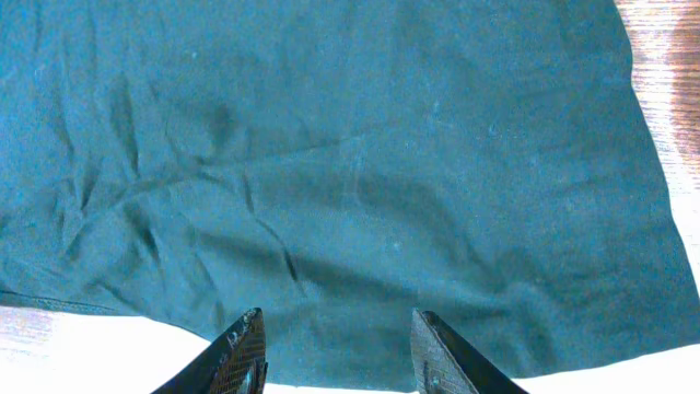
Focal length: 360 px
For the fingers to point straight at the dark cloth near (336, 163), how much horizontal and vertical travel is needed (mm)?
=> 7 millimeters left; 2 millimeters up
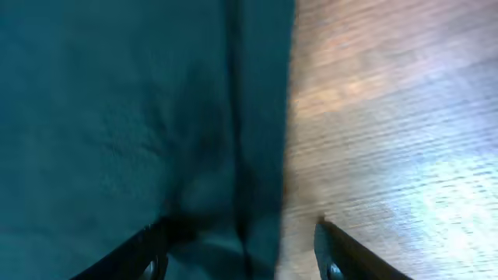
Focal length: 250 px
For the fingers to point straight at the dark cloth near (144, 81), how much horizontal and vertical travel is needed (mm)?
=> 38 millimeters left; 52 millimeters up
